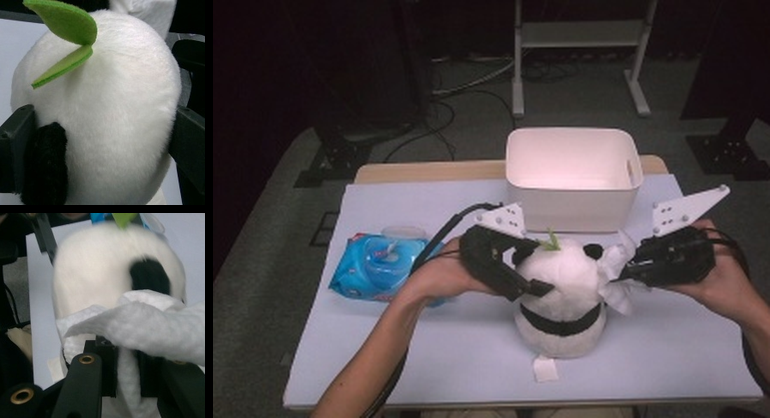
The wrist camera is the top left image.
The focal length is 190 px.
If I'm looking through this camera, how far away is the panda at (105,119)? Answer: Around 0.070 meters.
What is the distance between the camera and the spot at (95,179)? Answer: Approximately 0.068 meters.
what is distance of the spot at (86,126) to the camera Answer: 0.070 meters or so.
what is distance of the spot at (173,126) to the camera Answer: Around 0.082 meters.
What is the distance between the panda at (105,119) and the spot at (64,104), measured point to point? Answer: That's roughly 0.019 meters.
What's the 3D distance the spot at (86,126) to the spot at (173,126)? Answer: Approximately 0.038 meters.
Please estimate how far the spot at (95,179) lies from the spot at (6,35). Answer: I get 0.428 meters.
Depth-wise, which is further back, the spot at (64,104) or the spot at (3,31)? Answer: It's the spot at (3,31).
